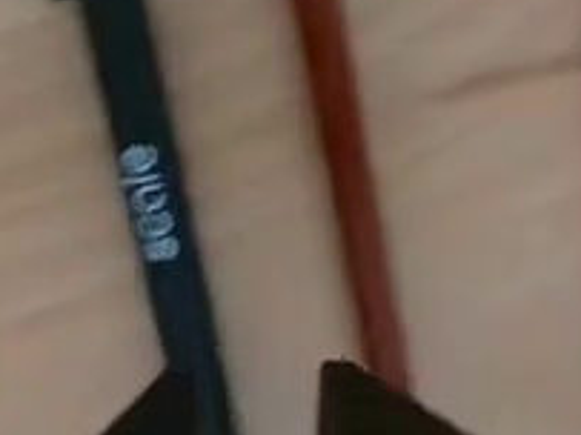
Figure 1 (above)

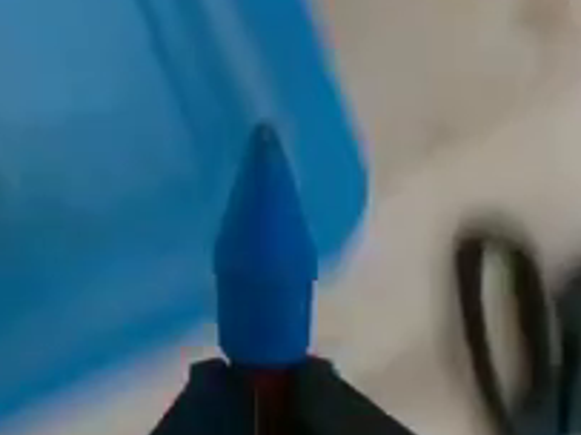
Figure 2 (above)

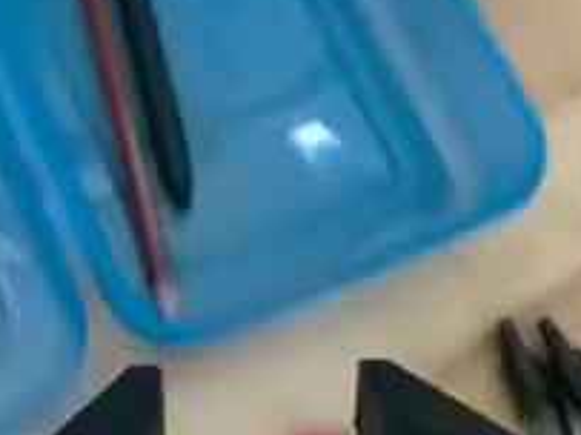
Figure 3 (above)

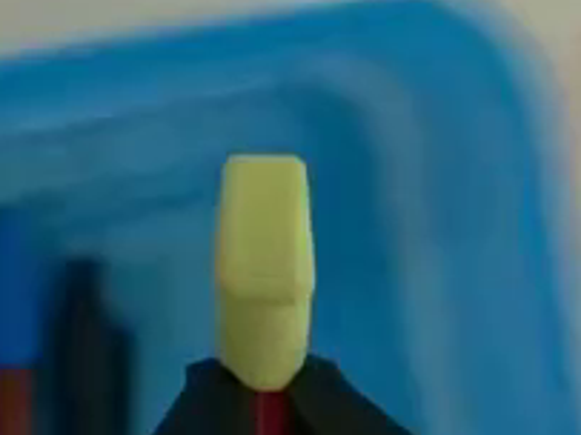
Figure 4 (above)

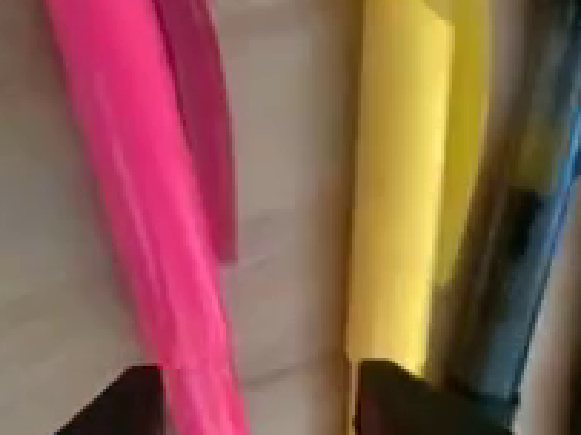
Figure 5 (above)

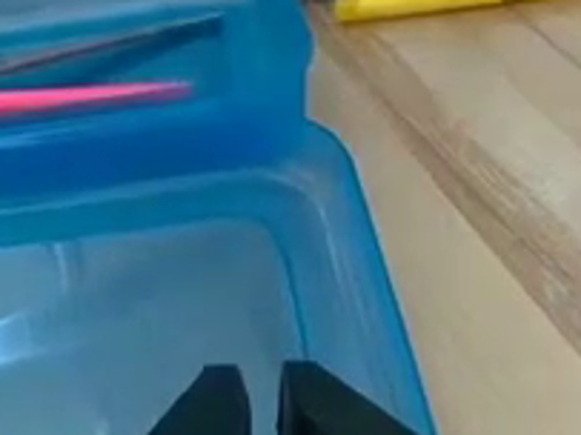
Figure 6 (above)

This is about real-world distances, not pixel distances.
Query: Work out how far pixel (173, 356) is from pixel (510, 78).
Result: Roughly 15.8 cm.
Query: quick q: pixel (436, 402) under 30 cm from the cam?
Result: Yep
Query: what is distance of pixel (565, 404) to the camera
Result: About 21.8 cm.
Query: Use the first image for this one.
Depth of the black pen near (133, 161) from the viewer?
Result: The black pen near (133, 161) sits about 12.8 cm away.
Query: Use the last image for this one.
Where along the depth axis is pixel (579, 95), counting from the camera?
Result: Pixel (579, 95) sits about 31.0 cm away.
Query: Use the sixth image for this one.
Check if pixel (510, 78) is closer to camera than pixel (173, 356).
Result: Nope
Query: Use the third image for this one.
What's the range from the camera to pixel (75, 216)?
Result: 24.2 cm, roughly.
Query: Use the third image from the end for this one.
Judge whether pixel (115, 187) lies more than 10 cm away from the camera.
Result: Yep
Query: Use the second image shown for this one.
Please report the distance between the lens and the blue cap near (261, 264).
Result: The camera is 9.9 cm from the blue cap near (261, 264).
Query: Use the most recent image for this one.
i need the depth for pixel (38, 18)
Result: I'd say 35.3 cm.
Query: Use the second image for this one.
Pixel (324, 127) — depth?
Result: Its depth is about 25.6 cm.
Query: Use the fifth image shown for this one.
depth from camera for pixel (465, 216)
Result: 11.4 cm.
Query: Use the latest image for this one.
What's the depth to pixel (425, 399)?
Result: Approximately 21.8 cm.
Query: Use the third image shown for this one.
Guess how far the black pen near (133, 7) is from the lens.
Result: Roughly 26.6 cm.
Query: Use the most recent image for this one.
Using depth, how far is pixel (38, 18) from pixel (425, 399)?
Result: ~22.1 cm
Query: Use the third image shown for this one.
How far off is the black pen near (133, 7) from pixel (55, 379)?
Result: Just about 10.8 cm.
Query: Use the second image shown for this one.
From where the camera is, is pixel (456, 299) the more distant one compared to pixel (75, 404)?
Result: Yep
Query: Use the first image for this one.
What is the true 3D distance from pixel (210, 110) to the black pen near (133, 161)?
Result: That's roughly 1.3 cm.
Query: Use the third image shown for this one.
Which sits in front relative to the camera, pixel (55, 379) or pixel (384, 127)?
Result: The closer one is pixel (55, 379).
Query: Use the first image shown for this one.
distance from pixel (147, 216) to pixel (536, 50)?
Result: Looks like 5.9 cm.
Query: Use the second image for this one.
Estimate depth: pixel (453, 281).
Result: Close to 27.9 cm.
